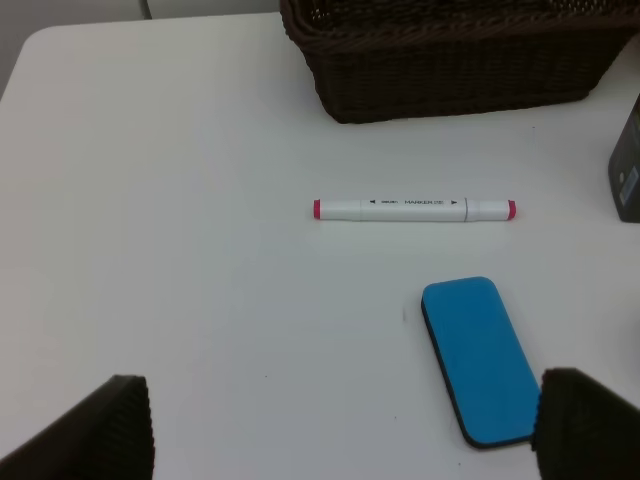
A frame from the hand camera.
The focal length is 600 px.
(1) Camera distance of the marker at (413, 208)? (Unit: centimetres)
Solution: Approx. 44.9 centimetres
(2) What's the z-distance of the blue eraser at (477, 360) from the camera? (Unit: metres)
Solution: Approx. 0.370 metres
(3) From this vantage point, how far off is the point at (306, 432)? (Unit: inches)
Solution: Approx. 14.1 inches
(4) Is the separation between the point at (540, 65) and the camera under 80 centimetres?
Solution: Yes
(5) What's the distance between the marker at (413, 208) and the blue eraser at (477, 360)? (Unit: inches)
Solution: Approx. 5.0 inches
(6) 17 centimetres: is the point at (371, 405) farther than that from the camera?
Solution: Yes
